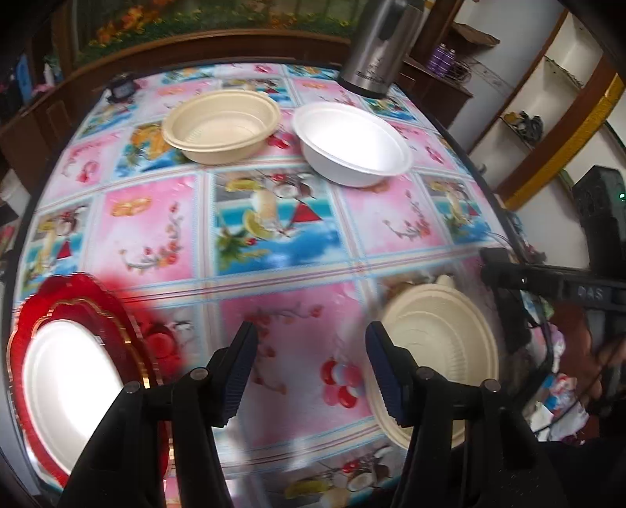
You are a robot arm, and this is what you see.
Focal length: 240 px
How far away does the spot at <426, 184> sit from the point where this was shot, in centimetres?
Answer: About 32.8 cm.
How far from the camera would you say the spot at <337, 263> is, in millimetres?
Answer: About 233 mm.
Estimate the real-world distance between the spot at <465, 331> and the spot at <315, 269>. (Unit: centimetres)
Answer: About 16.7 cm.
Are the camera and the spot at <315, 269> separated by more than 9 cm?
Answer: Yes.
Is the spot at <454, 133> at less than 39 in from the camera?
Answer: No.
